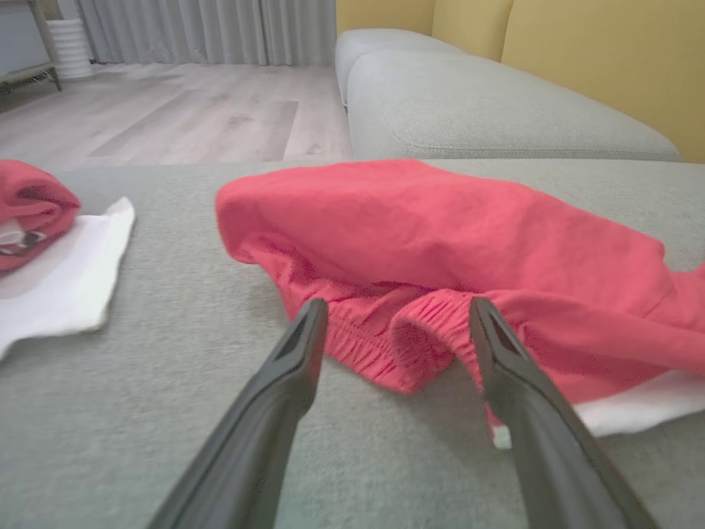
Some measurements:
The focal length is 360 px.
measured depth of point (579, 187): 12 in.
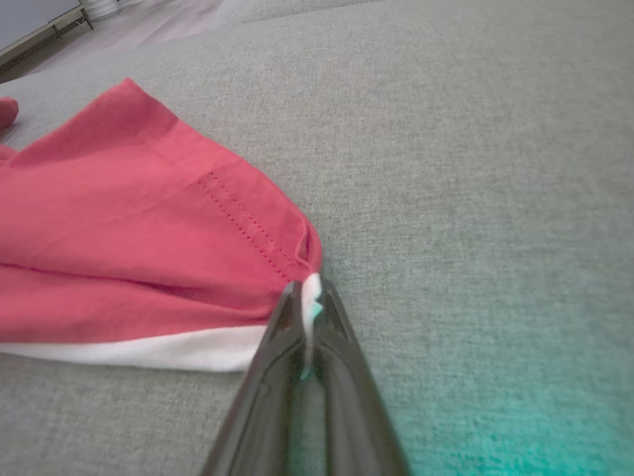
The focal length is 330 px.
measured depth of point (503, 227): 4 in.
